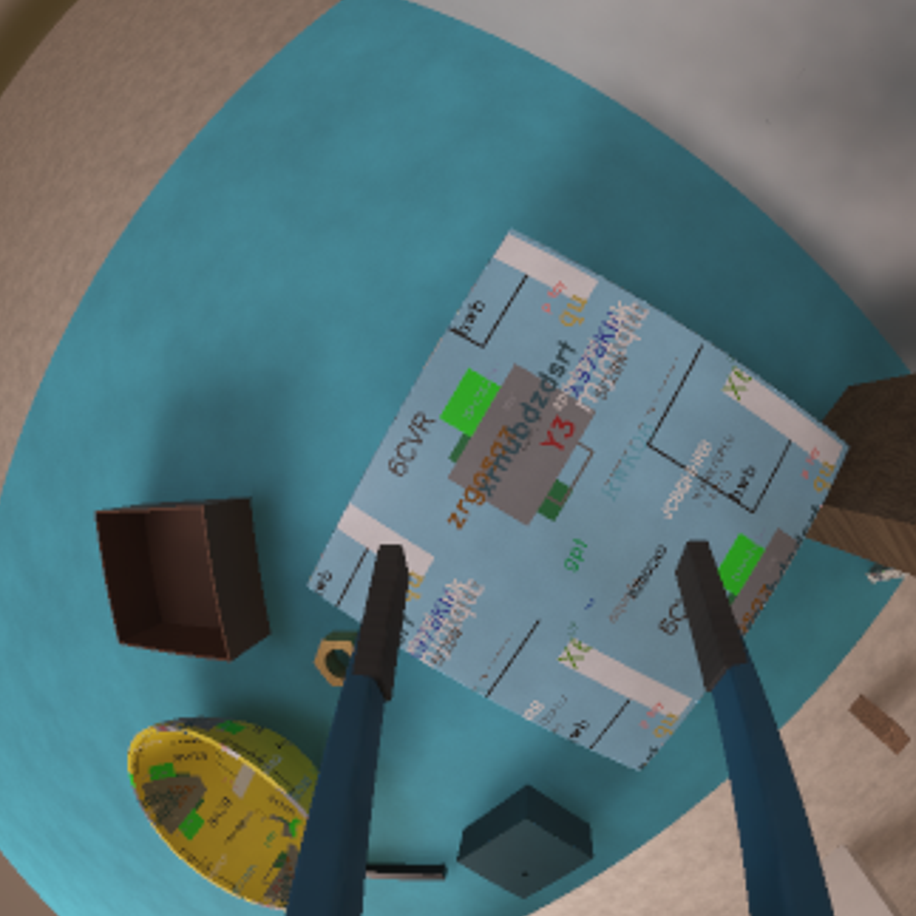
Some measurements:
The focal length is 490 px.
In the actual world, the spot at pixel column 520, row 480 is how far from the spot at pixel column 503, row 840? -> ~9.4 inches
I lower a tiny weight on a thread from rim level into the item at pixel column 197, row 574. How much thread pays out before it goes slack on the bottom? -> ~1.9 inches
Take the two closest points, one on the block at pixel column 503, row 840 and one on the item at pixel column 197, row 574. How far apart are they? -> ~7.7 inches
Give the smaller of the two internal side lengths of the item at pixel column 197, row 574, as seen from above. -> ~3.5 inches
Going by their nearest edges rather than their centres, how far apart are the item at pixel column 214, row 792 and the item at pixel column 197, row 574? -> ~1.7 inches
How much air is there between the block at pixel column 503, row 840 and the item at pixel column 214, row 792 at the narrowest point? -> ~3.0 inches
